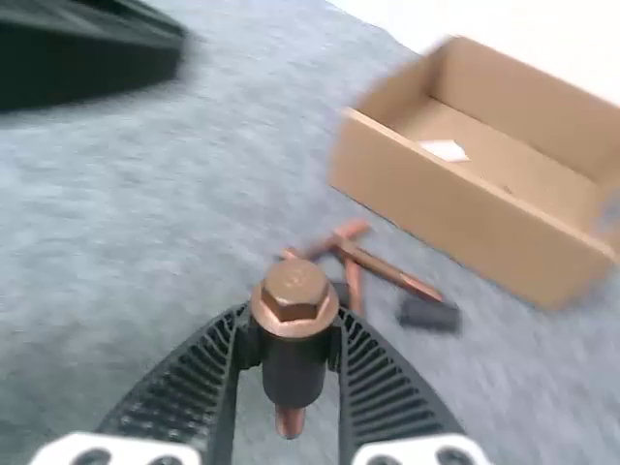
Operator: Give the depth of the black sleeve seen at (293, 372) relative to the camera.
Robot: About 4.6 in.
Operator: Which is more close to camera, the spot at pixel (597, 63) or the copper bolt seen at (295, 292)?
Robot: Going with the copper bolt seen at (295, 292).
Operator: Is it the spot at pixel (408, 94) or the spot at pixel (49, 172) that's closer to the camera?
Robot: The spot at pixel (49, 172), by the look of it.
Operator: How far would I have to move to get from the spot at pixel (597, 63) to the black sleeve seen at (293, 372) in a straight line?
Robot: Best guess: 17.2 in.
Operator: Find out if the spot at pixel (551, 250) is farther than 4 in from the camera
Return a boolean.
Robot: True
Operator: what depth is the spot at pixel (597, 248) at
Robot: That's 9.7 in.
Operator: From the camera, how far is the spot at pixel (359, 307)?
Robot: The depth is 10.5 in.
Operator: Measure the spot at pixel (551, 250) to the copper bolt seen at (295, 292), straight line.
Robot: It comes to 8.4 in.
